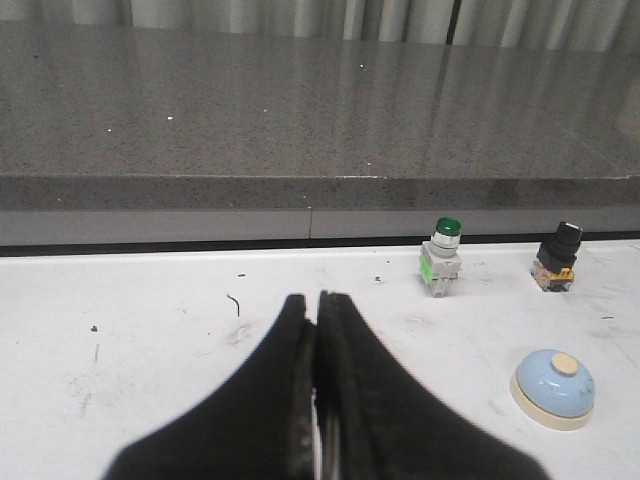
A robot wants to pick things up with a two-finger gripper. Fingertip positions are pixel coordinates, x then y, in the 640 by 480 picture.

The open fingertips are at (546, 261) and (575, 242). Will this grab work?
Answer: Yes

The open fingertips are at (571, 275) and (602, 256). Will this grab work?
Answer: No

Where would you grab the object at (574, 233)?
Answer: [[532, 251], [590, 250]]

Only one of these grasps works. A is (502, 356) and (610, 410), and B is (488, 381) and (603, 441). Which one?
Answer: A

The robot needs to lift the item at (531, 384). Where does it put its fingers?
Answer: [[498, 384], [606, 398]]

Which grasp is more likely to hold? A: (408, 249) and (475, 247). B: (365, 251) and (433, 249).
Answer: A

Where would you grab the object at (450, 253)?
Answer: [[419, 243], [467, 255]]

